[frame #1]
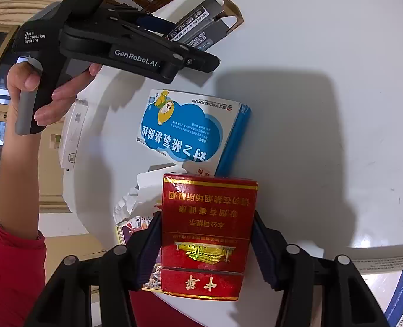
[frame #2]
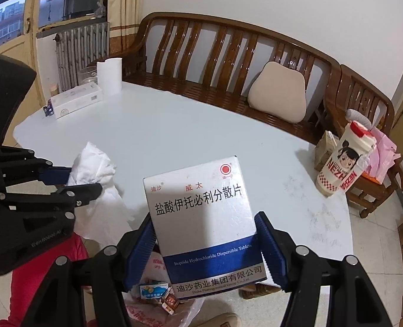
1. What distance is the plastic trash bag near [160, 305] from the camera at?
0.497 m
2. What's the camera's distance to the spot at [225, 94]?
1.263 m
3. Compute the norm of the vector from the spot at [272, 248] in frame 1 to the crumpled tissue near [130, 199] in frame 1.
0.153 m
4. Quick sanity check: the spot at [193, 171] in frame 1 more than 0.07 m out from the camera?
Yes
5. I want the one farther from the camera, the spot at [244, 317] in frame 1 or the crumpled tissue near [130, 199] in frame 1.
The crumpled tissue near [130, 199] in frame 1
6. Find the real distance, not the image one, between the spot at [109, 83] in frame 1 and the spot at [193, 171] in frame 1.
0.309 m
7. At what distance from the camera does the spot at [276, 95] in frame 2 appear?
1.074 m
